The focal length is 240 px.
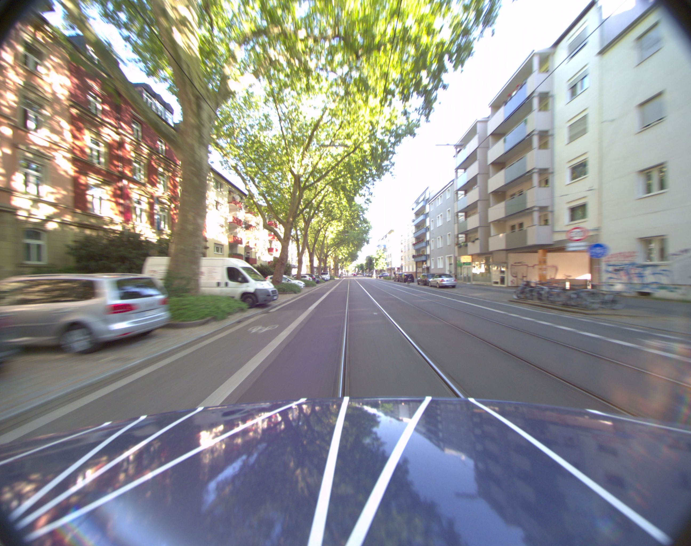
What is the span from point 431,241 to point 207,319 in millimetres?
41774

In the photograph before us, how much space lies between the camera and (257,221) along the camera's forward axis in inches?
1772

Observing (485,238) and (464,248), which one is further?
(464,248)

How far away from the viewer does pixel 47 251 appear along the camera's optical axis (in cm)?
1379

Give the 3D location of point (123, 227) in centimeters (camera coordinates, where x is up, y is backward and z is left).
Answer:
(307, -1557, 1436)

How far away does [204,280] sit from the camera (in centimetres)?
1125

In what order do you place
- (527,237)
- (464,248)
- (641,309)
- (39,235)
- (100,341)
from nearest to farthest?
(100,341) → (641,309) → (39,235) → (527,237) → (464,248)

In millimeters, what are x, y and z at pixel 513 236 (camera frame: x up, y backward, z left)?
(3242, -20021, -13780)

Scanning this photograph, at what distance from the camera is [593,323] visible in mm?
8219

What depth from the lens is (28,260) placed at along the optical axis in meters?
13.4

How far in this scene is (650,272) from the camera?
1198 centimetres

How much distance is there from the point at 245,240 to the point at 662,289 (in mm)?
42760

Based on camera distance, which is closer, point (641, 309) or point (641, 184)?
point (641, 309)

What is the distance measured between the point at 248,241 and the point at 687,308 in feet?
141

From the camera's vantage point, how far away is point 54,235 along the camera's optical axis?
1406 cm

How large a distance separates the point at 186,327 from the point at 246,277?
4355mm

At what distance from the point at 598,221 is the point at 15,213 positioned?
3148 cm

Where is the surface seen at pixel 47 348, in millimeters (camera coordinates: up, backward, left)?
(-1432, -4800, 5923)

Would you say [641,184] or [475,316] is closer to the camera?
[475,316]

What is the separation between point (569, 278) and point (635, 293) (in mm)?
11845

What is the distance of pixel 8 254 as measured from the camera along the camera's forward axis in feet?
38.4

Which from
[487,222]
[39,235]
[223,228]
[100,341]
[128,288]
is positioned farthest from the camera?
[223,228]

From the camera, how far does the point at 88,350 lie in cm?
483
